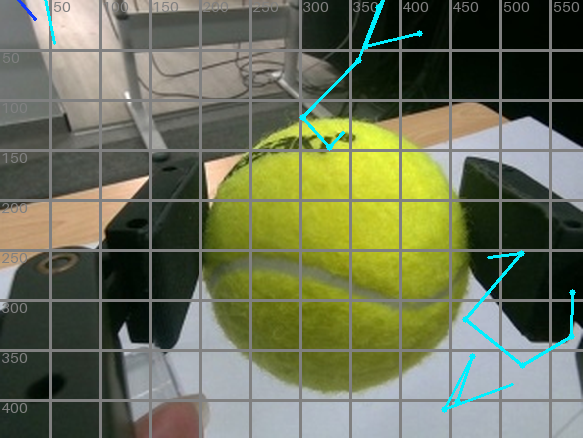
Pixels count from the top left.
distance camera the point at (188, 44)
66.2 inches
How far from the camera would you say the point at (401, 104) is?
63.2 inches
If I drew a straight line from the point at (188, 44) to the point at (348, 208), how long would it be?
71.6 inches
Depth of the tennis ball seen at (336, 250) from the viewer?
3.1 inches
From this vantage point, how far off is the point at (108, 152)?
62.0 inches
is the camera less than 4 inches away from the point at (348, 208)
yes
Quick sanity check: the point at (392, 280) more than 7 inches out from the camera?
no
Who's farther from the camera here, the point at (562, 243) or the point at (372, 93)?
the point at (372, 93)
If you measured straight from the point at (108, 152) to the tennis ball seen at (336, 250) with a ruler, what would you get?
66.3 inches
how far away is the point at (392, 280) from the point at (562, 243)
1.3 inches
